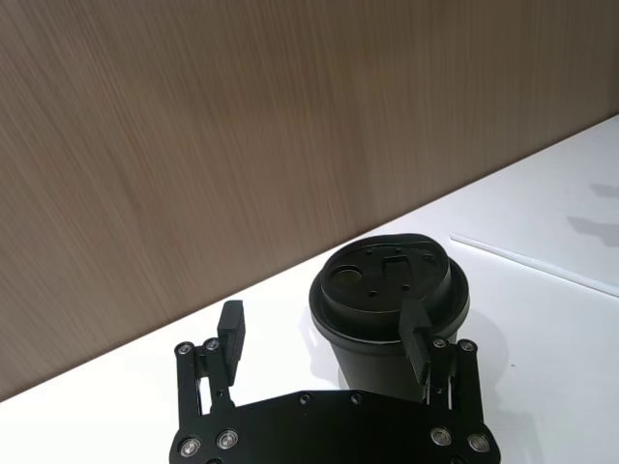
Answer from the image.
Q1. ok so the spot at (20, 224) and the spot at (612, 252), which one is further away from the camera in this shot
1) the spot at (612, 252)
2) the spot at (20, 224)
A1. 1

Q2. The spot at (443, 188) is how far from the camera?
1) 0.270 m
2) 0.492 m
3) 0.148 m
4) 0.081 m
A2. 2

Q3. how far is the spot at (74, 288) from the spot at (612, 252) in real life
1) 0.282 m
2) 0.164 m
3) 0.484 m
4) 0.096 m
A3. 3

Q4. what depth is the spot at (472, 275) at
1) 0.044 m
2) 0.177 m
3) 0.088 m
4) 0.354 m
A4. 4

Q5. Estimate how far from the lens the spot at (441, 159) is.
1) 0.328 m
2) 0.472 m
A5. 2

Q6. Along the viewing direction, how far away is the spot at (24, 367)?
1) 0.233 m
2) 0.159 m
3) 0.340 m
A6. 3

